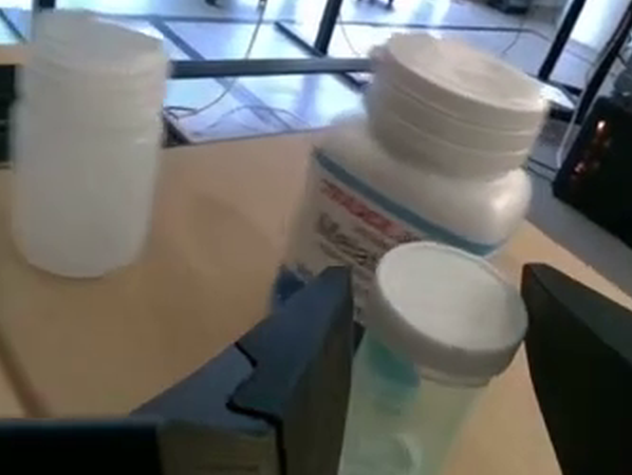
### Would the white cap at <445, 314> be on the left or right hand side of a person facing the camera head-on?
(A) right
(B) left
(B)

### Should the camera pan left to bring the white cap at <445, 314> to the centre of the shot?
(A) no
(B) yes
(A)

